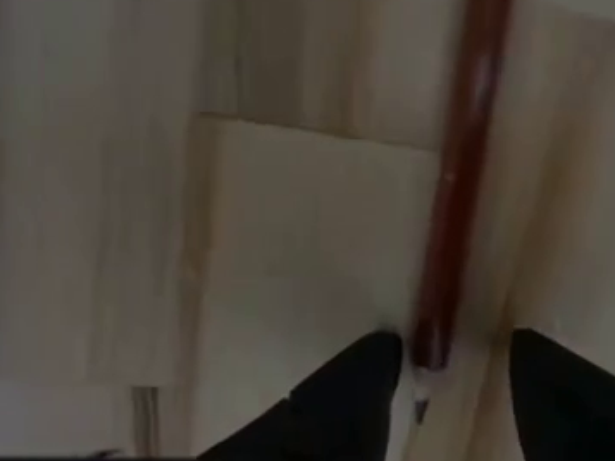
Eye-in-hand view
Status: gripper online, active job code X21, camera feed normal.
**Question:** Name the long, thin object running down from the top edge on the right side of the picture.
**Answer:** A red-brown pencil

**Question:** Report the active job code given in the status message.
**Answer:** The active job code is X21.

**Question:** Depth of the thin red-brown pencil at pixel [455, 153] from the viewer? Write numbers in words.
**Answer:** Seventy-seven millimetres

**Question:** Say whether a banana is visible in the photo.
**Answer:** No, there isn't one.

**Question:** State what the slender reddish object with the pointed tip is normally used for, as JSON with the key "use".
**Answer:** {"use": "writing or drawing"}

